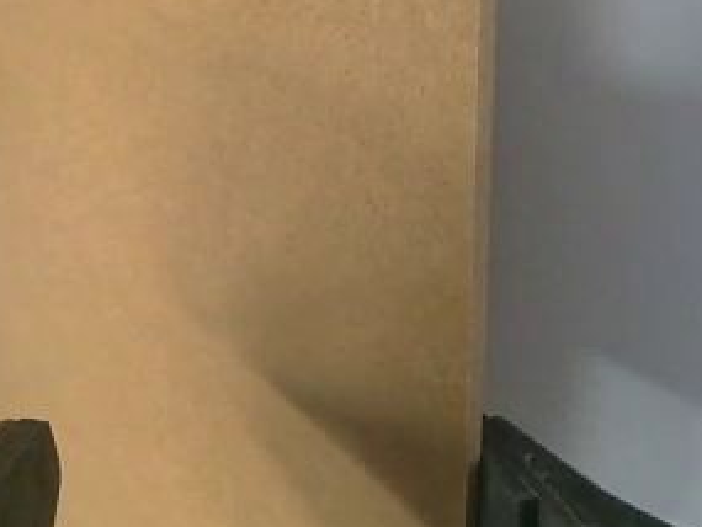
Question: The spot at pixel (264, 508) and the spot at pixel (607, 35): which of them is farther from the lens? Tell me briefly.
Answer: I think the spot at pixel (264, 508).

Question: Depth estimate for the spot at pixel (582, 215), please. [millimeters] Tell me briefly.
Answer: 169mm from the camera.

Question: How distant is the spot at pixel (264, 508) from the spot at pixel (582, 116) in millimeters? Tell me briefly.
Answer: Estimated: 90mm.

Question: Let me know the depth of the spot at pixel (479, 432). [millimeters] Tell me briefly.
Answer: It's roughly 130mm from the lens.

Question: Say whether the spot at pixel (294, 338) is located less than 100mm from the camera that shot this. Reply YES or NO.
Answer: NO

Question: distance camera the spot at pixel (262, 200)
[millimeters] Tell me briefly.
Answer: 150mm, roughly.

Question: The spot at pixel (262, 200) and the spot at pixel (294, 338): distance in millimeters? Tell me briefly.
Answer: Roughly 23mm in a straight line.

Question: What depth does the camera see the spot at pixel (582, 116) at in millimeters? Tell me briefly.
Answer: About 162mm from the camera.

